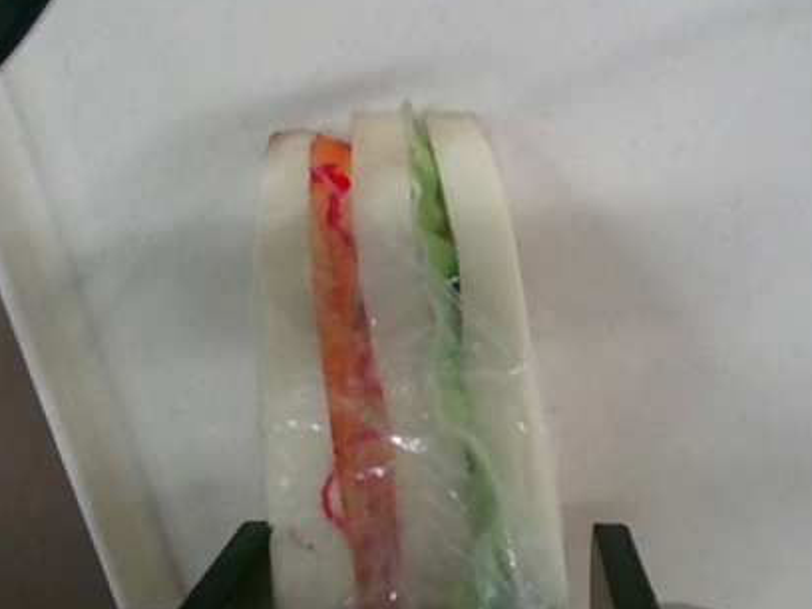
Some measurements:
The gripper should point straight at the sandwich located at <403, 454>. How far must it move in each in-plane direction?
The offset is 0.3 cm to the left and 3.4 cm up.
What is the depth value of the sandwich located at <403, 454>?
Estimated at 12.7 cm.
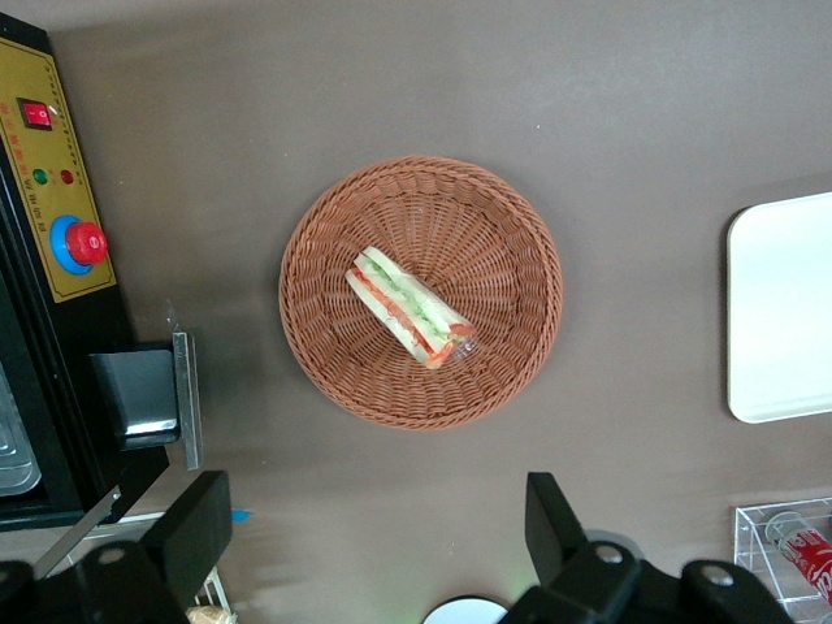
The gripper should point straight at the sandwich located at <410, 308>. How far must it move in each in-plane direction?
The offset is 0.5 cm to the right and 0.9 cm up.
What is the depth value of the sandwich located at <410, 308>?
Estimated at 48.1 cm.
